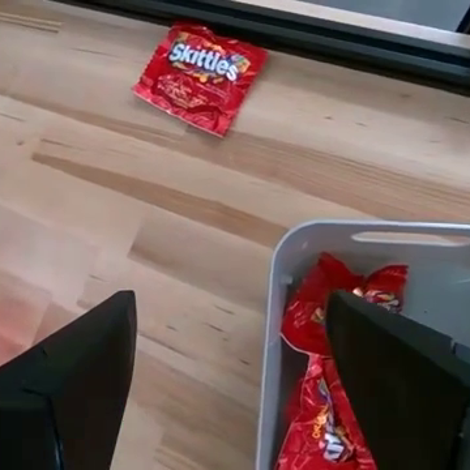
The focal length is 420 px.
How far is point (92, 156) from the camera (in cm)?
33.4
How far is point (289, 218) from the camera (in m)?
0.290
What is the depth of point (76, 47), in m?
0.357
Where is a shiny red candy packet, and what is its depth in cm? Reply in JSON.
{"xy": [205, 65], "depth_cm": 31.4}
